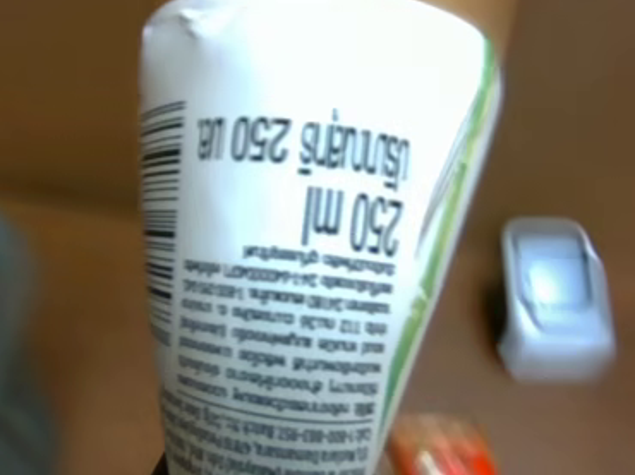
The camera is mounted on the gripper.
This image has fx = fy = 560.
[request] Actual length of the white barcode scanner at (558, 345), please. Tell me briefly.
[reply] Looks like 16.6 centimeters.
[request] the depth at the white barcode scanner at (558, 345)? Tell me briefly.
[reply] Somewhere near 52.8 centimeters.
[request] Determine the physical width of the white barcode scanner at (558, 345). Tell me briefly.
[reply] The white barcode scanner at (558, 345): about 9.7 centimeters.
